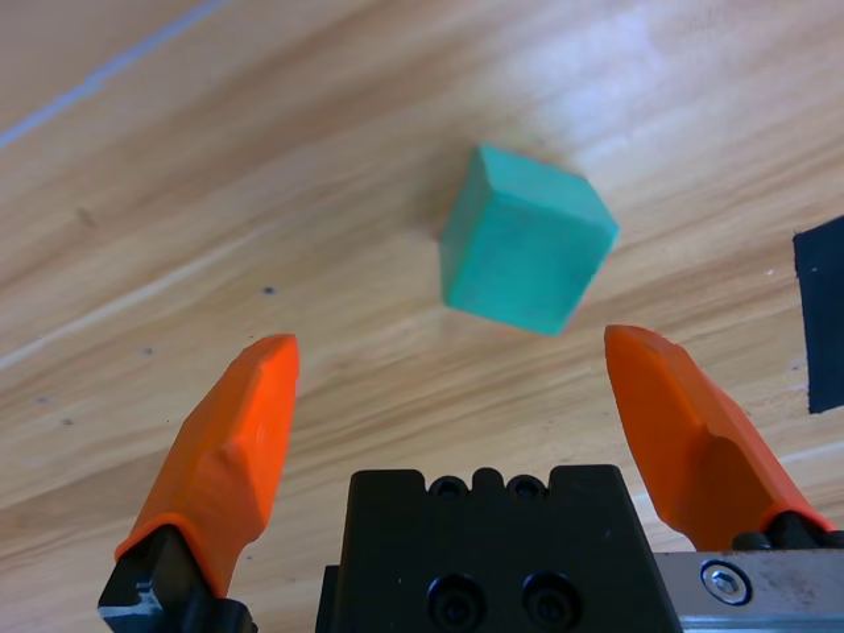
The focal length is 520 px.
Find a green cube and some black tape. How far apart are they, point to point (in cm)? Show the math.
Green cube: at (524, 241), depth ≈ 14.7 cm
Black tape: at (820, 313), depth ≈ 20.8 cm
Offset in the image plane ≈ 13.4 cm
Depth offset = 20.8 - 14.7 = 6.1 cm
Distance = √(offset in the image plane² + depth offset²) = √(13.4² + 6.1²) = 14.7 cm
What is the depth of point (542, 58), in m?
0.156
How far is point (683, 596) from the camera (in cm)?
6.5
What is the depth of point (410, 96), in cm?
16.3
